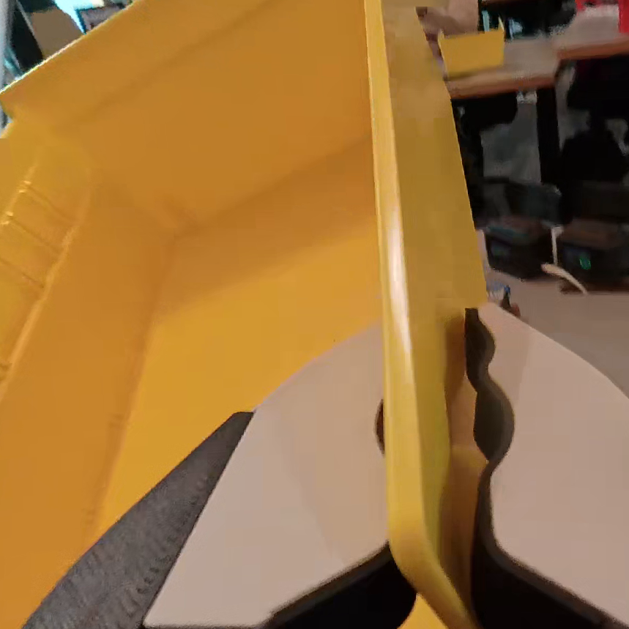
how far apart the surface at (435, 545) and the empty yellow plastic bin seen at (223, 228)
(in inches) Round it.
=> roughly 12 in
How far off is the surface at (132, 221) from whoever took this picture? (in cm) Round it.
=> roughly 36 cm
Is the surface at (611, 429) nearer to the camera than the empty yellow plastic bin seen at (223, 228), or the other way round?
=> the surface at (611, 429)
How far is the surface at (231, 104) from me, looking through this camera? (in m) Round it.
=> roughly 0.32 m
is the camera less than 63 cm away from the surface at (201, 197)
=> yes
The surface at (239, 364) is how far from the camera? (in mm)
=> roughly 269 mm
